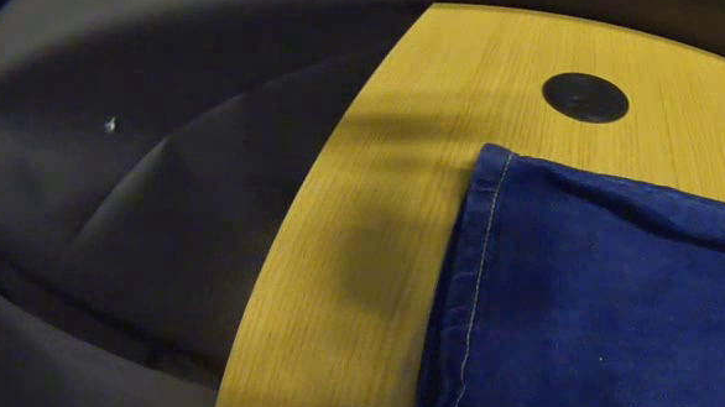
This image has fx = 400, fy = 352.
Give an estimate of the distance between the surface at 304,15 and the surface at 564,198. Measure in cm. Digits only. 28.7
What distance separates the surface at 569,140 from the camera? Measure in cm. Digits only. 19.6
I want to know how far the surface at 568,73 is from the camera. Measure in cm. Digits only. 22.8
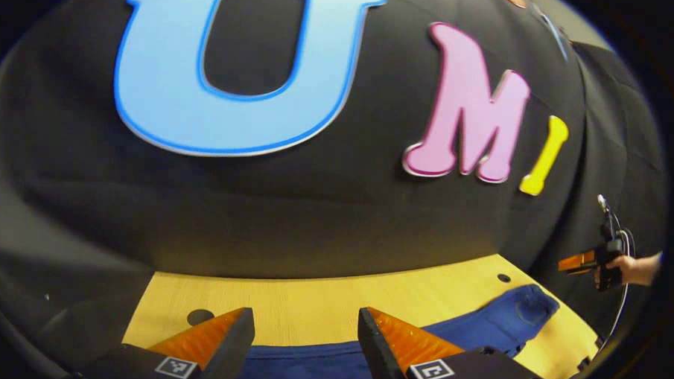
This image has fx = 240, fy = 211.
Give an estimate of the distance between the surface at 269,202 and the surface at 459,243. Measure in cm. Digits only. 48.8
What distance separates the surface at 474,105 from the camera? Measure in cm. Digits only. 32.6
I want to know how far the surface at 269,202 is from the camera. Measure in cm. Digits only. 32.0
